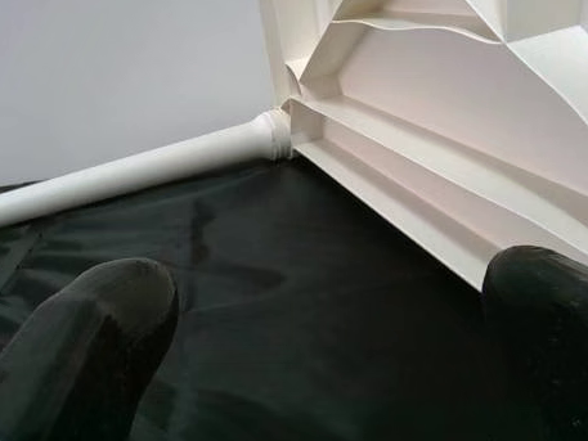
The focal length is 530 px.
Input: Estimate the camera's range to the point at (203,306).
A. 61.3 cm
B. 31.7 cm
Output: B
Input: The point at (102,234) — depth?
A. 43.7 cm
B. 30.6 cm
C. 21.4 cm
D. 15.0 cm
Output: A
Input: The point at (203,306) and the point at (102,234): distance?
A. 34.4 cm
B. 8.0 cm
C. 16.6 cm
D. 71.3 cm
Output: C
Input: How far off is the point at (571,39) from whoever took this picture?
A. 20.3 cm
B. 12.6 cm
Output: A
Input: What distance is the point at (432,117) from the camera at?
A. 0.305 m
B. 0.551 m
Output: A
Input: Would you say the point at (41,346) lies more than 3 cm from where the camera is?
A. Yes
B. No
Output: A
